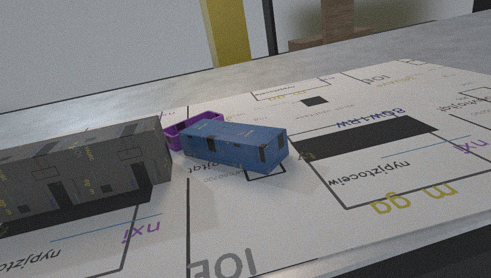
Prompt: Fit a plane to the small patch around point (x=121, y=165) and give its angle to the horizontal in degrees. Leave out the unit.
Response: 90

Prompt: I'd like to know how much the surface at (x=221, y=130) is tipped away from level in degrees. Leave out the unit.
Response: 0

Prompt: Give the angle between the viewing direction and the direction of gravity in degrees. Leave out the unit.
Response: 65

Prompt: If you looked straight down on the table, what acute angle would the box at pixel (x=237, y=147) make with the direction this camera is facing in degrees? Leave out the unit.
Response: 50

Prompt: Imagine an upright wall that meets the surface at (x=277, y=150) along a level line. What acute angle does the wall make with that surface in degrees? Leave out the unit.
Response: 0

